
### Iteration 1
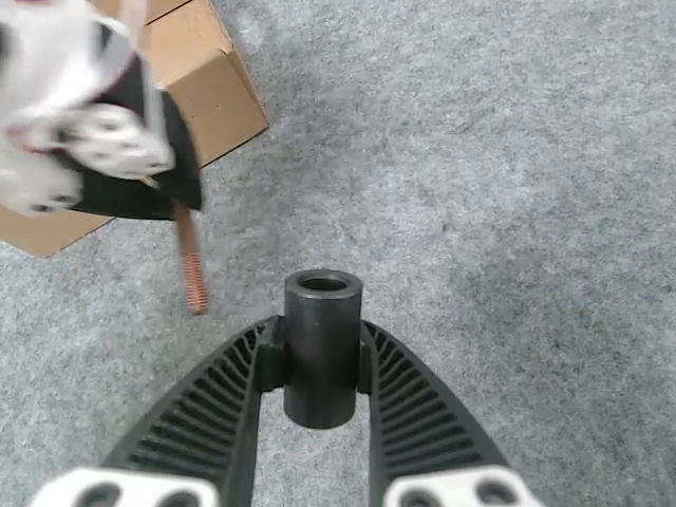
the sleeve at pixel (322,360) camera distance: 4.5 inches
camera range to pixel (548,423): 8.3 inches
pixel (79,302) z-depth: 12.1 inches
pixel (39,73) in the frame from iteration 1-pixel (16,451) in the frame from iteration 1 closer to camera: Pixel (39,73) in the frame from iteration 1

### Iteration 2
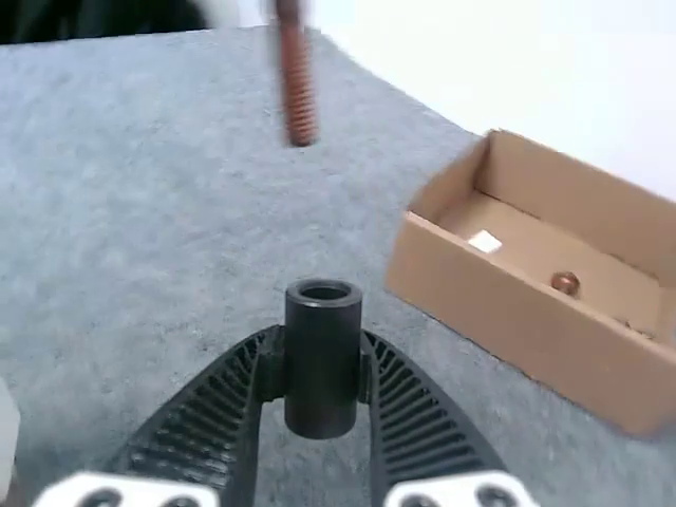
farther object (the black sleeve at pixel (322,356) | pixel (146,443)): The black sleeve at pixel (322,356)
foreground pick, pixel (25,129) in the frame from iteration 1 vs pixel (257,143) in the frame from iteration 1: Pixel (25,129) in the frame from iteration 1
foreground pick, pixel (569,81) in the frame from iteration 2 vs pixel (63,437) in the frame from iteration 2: Pixel (63,437) in the frame from iteration 2

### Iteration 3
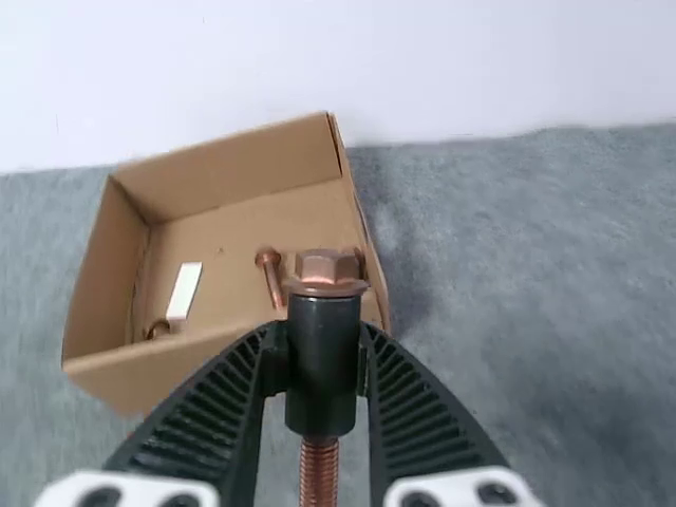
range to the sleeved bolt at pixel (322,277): 4.7 inches
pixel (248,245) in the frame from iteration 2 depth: 13.6 inches
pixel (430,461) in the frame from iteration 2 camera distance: 3.1 inches
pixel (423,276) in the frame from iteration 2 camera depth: 12.7 inches
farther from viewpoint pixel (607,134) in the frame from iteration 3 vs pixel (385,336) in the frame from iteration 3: Pixel (607,134) in the frame from iteration 3
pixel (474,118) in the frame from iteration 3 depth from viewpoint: 17.0 inches
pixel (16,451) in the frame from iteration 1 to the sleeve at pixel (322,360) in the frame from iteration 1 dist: 10.2 inches
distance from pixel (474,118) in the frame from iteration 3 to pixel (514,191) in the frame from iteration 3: 3.4 inches
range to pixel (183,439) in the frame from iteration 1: 3.3 inches
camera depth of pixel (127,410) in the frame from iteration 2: 9.6 inches
